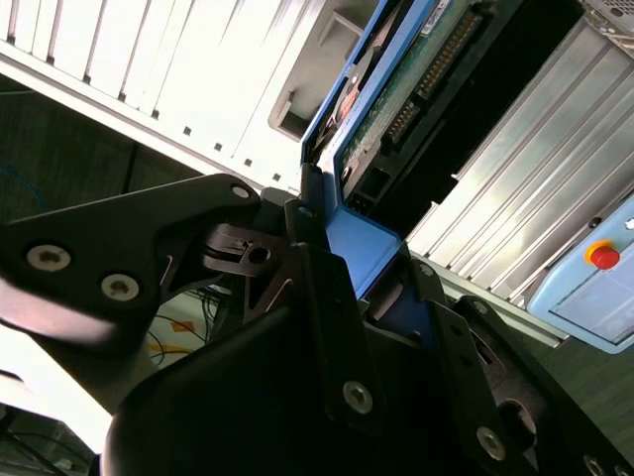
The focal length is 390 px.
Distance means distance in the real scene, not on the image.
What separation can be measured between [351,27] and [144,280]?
1.206 feet

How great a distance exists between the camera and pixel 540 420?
0.095 metres

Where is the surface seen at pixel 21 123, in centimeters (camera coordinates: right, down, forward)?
(-96.7, -36.8, 127.1)

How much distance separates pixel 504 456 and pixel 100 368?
73 millimetres

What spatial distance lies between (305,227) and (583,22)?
18.14 inches

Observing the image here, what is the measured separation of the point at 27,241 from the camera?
2.66 inches

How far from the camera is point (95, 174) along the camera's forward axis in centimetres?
135.8

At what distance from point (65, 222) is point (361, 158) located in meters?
0.092

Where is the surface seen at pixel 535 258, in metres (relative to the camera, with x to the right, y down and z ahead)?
(0.313, 0.032, 0.555)

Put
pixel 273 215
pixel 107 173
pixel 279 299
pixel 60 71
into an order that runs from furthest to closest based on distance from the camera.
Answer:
pixel 107 173 > pixel 60 71 > pixel 273 215 > pixel 279 299

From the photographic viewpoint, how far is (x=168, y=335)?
155.8 cm

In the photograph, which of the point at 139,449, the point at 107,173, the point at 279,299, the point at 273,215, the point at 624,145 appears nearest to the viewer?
the point at 139,449

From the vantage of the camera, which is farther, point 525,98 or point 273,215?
point 525,98

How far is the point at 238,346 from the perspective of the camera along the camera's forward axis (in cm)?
7.2

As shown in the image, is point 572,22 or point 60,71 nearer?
point 572,22

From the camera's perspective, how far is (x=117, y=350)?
0.068 metres

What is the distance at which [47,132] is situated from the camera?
1284 mm

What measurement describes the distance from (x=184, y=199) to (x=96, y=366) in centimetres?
4.3

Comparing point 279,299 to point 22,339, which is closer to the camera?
point 22,339

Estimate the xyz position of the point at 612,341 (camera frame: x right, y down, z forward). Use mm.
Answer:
(465, 166, 607)

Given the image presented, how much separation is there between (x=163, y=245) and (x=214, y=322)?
4.688 feet

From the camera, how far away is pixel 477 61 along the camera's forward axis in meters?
0.111

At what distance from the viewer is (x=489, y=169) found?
487mm
